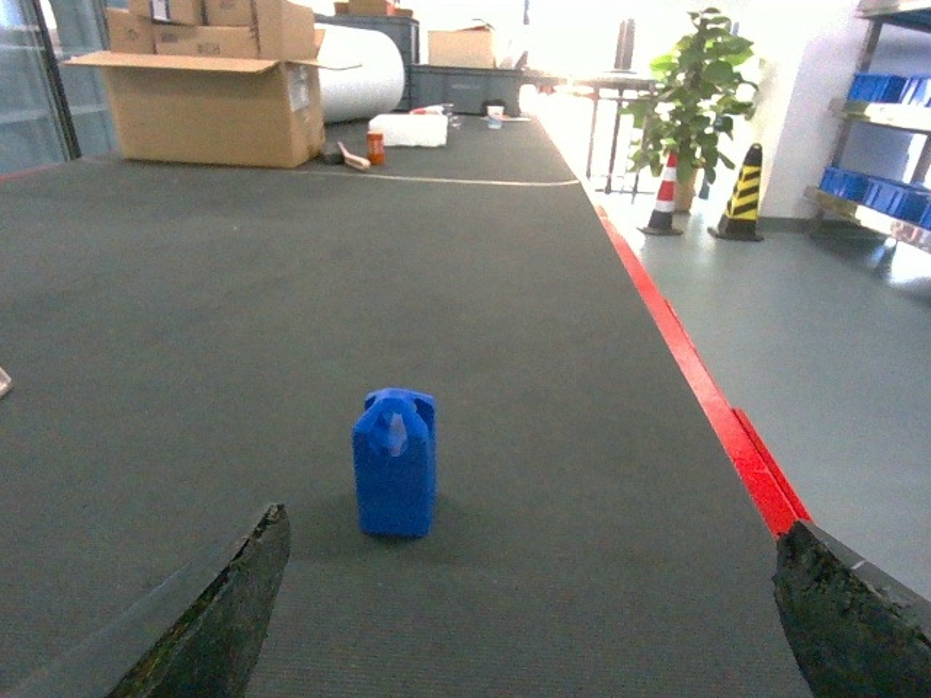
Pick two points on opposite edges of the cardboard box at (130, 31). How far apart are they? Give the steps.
Real span ≈ 9.7 cm
Edges: (108, 31), (152, 31)
Apparent span = 152 − 108 = 44 px
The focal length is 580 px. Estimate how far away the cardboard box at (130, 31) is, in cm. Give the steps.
Distance from the camera = focal length × real span ÷ apparent span = 580 × 9.7 ÷ 44 = 127.9 cm
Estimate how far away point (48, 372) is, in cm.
54.9
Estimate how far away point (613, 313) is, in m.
0.740
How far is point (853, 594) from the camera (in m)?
0.078
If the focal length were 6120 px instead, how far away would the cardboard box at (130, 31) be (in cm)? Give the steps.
Distance from the camera = focal length × real span ÷ apparent span = 6120 × 9.7 ÷ 44 = 1349.2 cm
